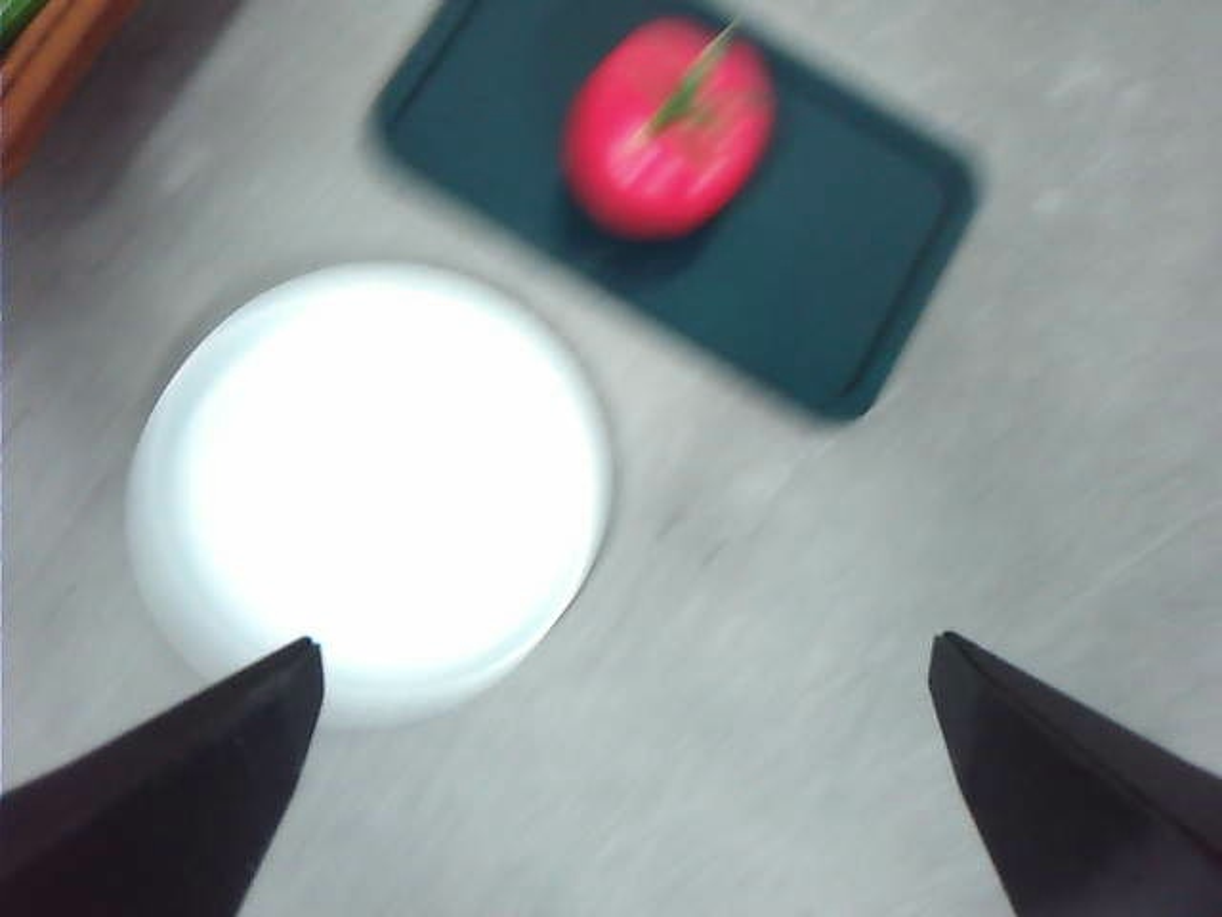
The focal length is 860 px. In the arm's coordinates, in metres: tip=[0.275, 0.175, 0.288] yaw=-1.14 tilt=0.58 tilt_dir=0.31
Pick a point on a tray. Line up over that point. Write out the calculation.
Tray: at (808, 281)
Spot straight below the gripper: (573, 644)
Gap right in the picture ≈ 0.108 m
Gap up in the picture ≈ 0.172 m
Picture right, in the arm's axes = (cos(yaw), sin(yaw)) = (cos(-1.14), sin(-1.14)) = (0.418, -0.909)
Picture up, in the arm's axes = (-sin(yaw), cos(yaw)) = (0.909, 0.418)
Move = gap right · picture right + gap up · picture up = 0.108 · (0.418, -0.909) + 0.172 · (0.909, 0.418) = (0.201, -0.026) m
Goal = tip + move = (0.275, 0.175) + (0.201, -0.026) = (0.476, 0.149) m
Distance to move = √(0.201² + (-0.026)²) = 0.203 m
Lined up to begin with (within 0.02 m)? 0.203 ≥ 0.02, so no
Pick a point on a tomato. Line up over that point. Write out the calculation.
Tomato: at (669, 128)
Spot straight below the gripper: (573, 644)
Gap right in the picture ≈ 0.030 m
Gap up in the picture ≈ 0.201 m
Picture right, in the arm's axes = (cos(yaw), sin(yaw)) = (cos(-1.14), sin(-1.14)) = (0.418, -0.909)
Picture up, in the arm's axes = (-sin(yaw), cos(yaw)) = (0.909, 0.418)
Move = gap right · picture right + gap up · picture up = 0.030 · (0.418, -0.909) + 0.201 · (0.909, 0.418) = (0.195, 0.057) m
Goal = tip + move = (0.275, 0.175) + (0.195, 0.057) = (0.470, 0.232) m
Distance to move = √(0.195² + 0.057²) = 0.203 m
Lined up to begin with (within 0.02 m)? 0.203 ≥ 0.02, so no
